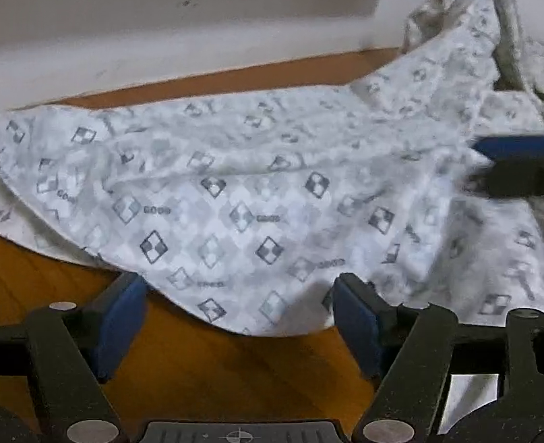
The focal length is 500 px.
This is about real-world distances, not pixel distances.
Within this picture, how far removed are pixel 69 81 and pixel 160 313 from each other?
0.506 ft

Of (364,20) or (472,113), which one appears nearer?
(472,113)

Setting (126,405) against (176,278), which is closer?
(126,405)

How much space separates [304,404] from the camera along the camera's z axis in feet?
0.54

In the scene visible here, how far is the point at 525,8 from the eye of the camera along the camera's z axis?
2.727 feet

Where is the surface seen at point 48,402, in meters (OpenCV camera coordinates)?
(-0.034, 0.029, 0.069)

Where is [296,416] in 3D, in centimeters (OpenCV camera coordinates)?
(0.9, 6.5, 15.9)

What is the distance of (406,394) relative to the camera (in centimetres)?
7.6

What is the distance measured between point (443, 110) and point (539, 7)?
67.1cm

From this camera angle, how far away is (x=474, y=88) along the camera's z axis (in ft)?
1.23

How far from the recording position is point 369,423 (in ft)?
0.22

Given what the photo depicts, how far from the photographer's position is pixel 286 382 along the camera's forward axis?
16.9cm

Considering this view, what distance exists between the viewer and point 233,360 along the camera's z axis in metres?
0.17

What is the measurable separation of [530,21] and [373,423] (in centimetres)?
100.3

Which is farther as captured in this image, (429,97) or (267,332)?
(429,97)

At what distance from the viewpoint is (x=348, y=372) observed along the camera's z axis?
17.9 cm

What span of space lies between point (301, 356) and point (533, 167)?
0.428 ft
